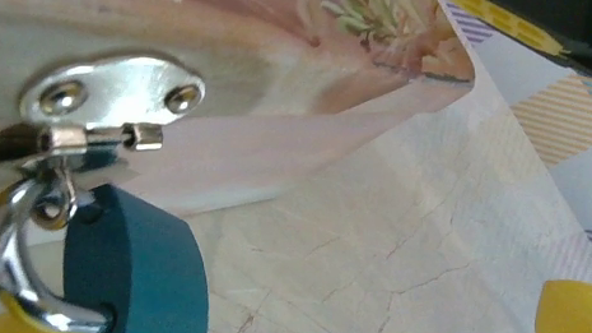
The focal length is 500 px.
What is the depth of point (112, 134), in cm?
6.7
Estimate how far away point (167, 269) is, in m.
0.075
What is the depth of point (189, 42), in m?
0.061
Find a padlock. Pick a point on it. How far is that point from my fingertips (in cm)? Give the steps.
Where the fingertips would meet: at (339, 308), depth: about 9.3 cm
Padlock: at (131, 263), depth: about 7.0 cm
Forward = object depth - fingertip depth = 7.0 - 9.3 = -2.3 cm
Right of the fingertips: about -2.9 cm
Down from the fingertips: about -1.5 cm
Straight-line distance = sqrt(forward^2 + right^2 + down^2) = sqrt((-2.3)^2 + (-2.9)^2 + (-1.5)^2) = 4.0 cm
